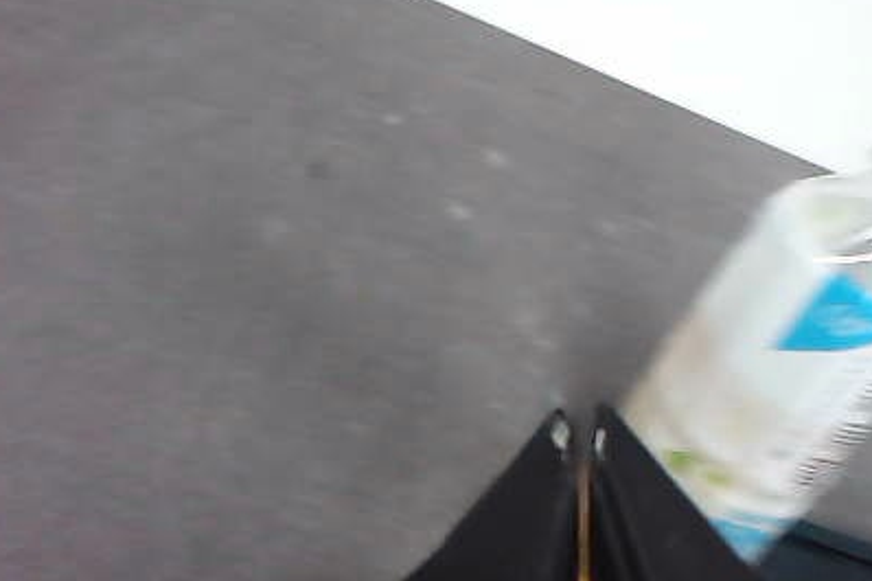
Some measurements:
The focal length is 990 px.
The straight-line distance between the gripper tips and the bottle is 149 mm.
